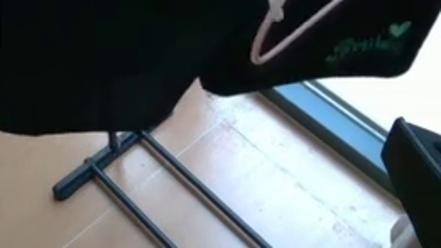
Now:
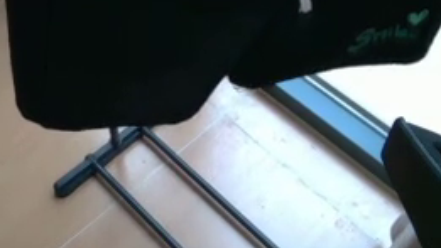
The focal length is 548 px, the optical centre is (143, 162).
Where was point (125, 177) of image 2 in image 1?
[124, 181]
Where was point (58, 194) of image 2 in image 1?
[57, 197]
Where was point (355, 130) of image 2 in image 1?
[353, 135]
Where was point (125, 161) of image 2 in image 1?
[124, 164]
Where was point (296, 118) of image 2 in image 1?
[294, 123]
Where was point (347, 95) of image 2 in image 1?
[345, 99]
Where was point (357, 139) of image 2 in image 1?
[355, 143]
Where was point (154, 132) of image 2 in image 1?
[152, 136]
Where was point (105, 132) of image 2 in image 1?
[103, 135]
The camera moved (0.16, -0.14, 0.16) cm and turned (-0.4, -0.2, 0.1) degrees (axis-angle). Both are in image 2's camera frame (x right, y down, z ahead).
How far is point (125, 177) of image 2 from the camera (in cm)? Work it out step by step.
Match in image 1: (124, 181)
Lens distortion: small
Corrected for the turn = (124, 181) rotated by (0.4, 0.2, -0.1) degrees = (126, 177)
Parallax in x = 126 - 125 = 1 px, too small to triangulate
Depth ≈ 137.1 cm
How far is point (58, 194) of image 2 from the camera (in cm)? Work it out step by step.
Match in image 1: (57, 197)
Lens distortion: small
Corrected for the turn = (57, 197) rotated by (0.4, 0.2, -0.1) degrees = (59, 193)
Parallax in x = 59 - 58 = 1 px, too small to triangulate
Depth ≈ 136.2 cm
